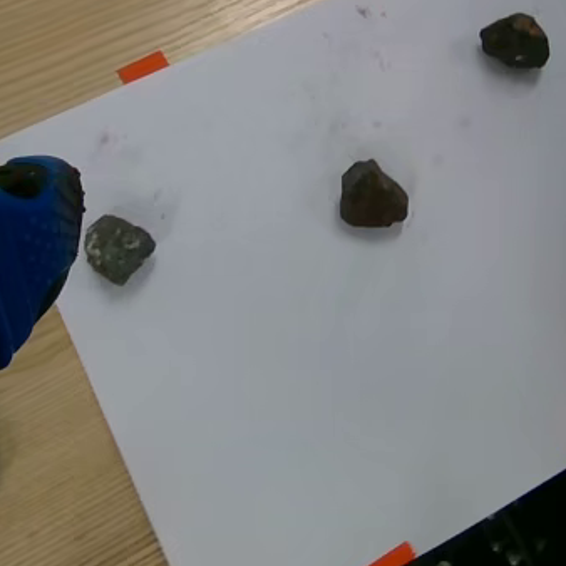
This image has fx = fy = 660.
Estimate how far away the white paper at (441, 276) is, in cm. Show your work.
Actual span ≈ 20.7 cm
Endpoints: (323, 2), (532, 486)
Span in pixels = sqrt((532 - 323)^2 + (486 - 2)^2) = 527 px
Depth = focal length * actual span / span in pixels = 660 * 20.7 / 527 = 25.9 cm
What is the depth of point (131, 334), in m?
0.24
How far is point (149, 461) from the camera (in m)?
0.23
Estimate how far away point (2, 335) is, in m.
0.09
